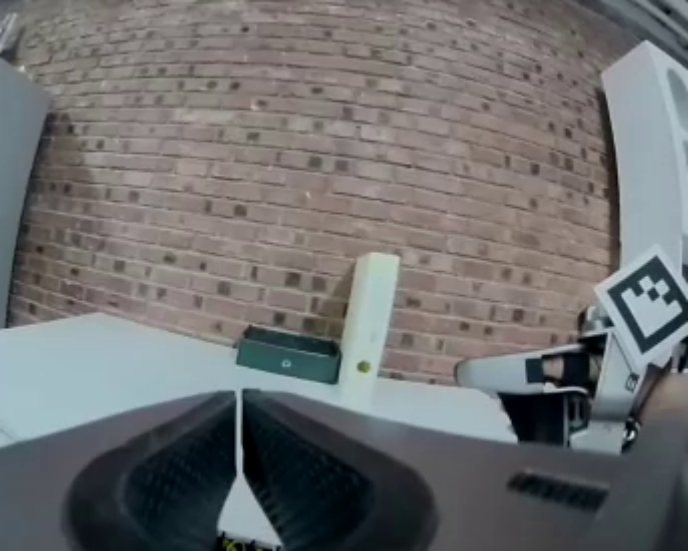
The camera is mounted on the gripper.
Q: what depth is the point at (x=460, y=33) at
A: 95.8 centimeters
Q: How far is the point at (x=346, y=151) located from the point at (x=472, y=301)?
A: 59.2 centimeters
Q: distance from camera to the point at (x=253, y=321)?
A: 85.2 centimeters
